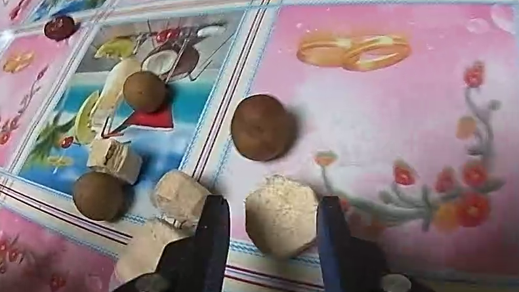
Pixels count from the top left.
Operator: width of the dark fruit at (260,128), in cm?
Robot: about 2.5 cm
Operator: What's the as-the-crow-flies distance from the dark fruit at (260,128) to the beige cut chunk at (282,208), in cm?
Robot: about 3.2 cm
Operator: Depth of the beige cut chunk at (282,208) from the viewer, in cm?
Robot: about 13.4 cm
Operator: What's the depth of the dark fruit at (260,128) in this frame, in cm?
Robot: about 15.0 cm
